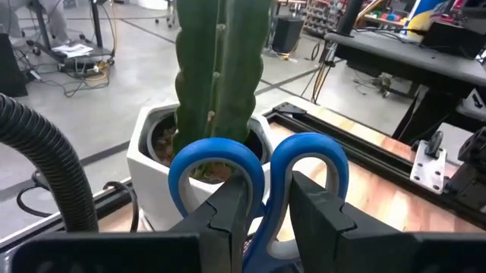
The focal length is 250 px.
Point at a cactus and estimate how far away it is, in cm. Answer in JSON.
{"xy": [225, 25], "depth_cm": 16.1}
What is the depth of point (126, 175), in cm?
134.6
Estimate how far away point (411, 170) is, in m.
0.464
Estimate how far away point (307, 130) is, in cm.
52.6
